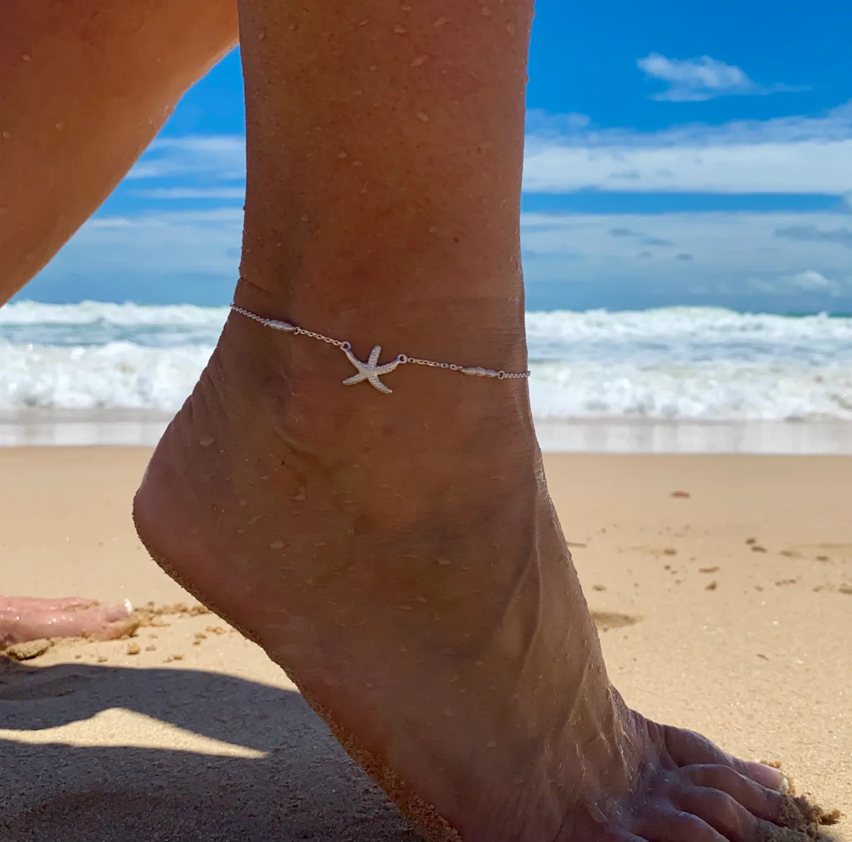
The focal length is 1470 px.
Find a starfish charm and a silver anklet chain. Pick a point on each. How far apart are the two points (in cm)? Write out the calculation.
Starfish charm: at (371, 370), depth ≈ 39.7 cm
Silver anklet chain: at (371, 363), depth ≈ 39.7 cm
Difference in the image plane ≈ 0.2 cm
Depth difference = 39.7 − 39.7 = 0.0 cm
Straight-line distance = √(difference in the image plane² + depth difference²) = √(0.2² + 0.0²) = 0.2 cm
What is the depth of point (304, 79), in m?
0.384
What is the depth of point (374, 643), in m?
0.410
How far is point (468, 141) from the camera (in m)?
0.388
